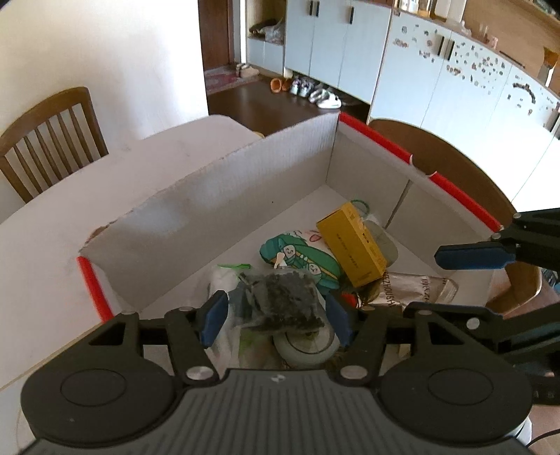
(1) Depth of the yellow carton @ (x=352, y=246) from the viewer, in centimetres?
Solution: 21.8
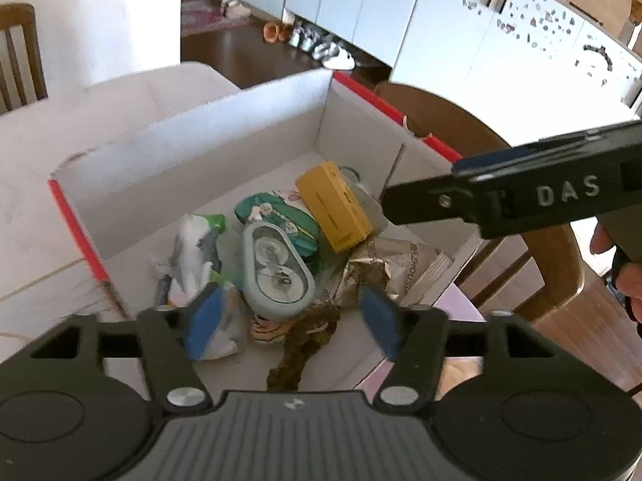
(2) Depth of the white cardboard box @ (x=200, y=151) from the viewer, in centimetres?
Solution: 29.7
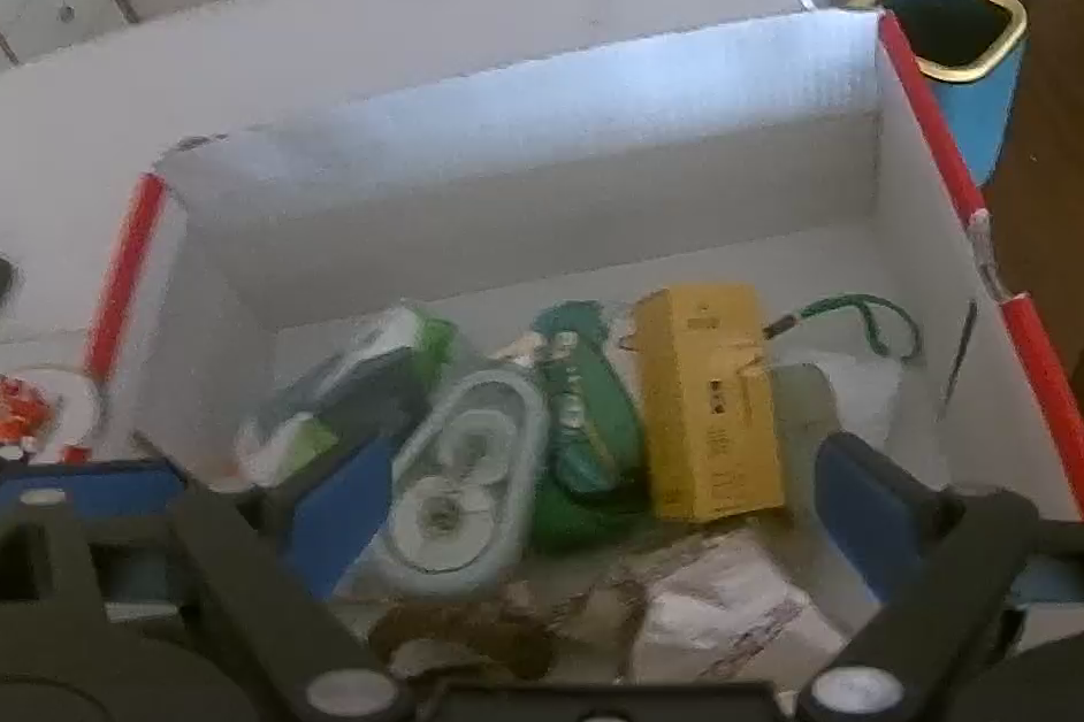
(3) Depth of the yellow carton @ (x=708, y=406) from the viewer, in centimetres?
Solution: 24.7
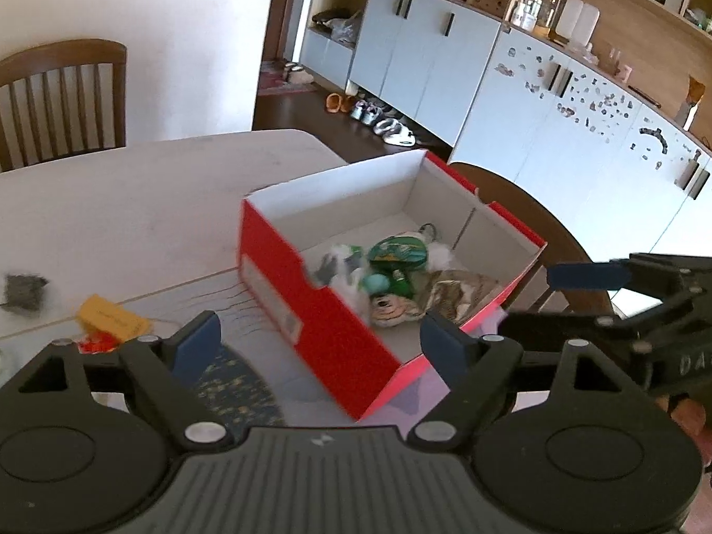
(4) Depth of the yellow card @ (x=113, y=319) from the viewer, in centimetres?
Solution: 31.1
